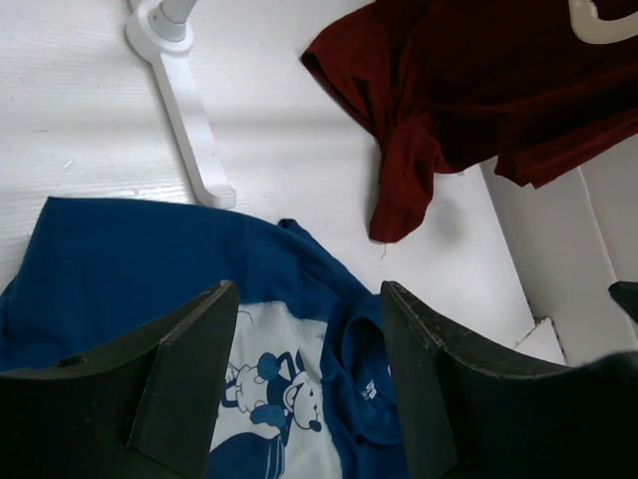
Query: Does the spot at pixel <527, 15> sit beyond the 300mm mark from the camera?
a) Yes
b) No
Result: a
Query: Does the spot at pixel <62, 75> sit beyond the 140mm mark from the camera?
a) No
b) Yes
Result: b
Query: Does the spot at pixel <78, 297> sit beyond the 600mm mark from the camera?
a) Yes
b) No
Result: b
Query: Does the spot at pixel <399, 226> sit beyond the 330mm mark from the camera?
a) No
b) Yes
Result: b
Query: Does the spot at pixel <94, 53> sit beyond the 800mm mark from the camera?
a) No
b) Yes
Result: a
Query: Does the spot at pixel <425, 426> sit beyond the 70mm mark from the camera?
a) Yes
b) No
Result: a
